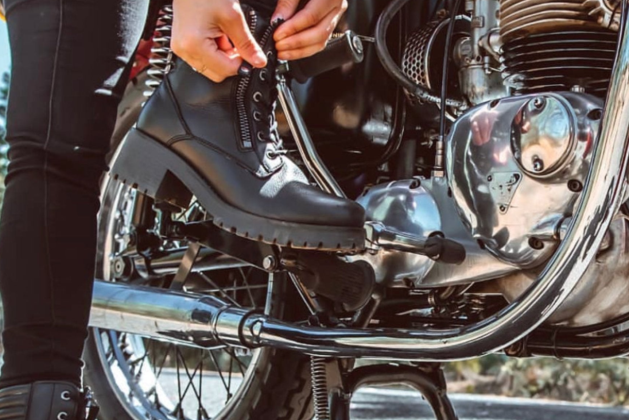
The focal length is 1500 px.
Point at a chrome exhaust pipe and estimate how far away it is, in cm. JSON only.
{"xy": [435, 342], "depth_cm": 168.0}
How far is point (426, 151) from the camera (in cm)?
196.3
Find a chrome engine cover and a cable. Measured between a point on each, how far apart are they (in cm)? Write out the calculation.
Chrome engine cover: at (509, 207), depth ≈ 165.9 cm
Cable: at (453, 18), depth ≈ 181.0 cm
Gap across the image ≈ 23.9 cm
Depth gap = 181.0 − 165.9 = 15.1 cm
Distance = √(gap across the image² + depth gap²) = √(23.9² + 15.1²) = 28.3 cm
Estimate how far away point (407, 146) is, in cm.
194.4
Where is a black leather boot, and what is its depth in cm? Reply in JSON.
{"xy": [233, 158], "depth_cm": 166.7}
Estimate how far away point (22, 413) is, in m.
1.66
